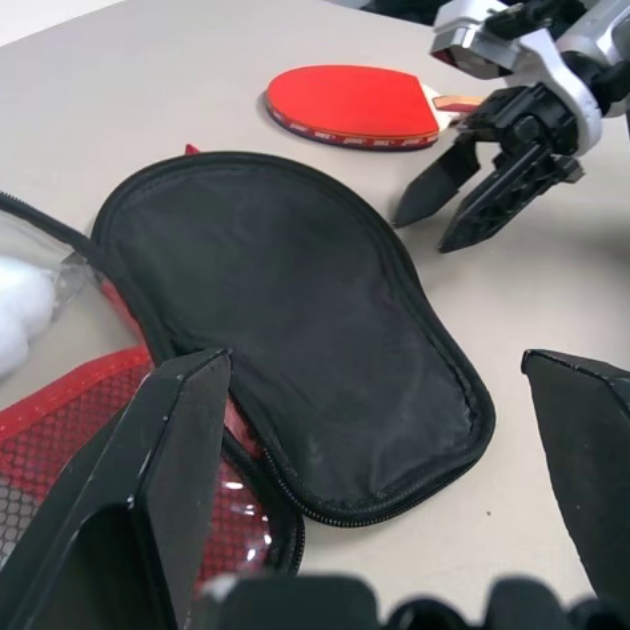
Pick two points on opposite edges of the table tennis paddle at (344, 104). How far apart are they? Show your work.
Physical size: about 15.8 cm
Opposite edges: (265, 95), (451, 118)
Size in pixels = sqrt((451 - 265)^2 + (118 - 95)^2) = 187 px
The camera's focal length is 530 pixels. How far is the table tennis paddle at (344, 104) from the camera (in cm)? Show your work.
Depth = focal length * physical size / size in pixels = 530 * 15.8 / 187 = 44.8 cm
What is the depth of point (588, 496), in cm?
7.9
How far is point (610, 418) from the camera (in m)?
0.074
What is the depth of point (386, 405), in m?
0.234
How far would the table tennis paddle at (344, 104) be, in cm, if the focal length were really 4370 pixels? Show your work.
Depth = focal length * physical size / size in pixels = 4370 * 15.8 / 187 = 369.2 cm
